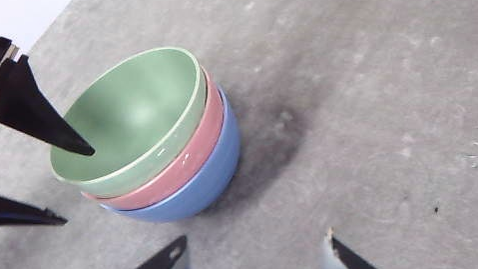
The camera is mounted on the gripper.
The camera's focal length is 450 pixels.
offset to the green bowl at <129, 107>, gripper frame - left by 4.9 inches, down by 1.6 inches and forward by 12.5 inches
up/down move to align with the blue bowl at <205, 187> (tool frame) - down by 3.2 inches
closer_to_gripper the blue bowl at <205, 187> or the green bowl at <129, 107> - the blue bowl
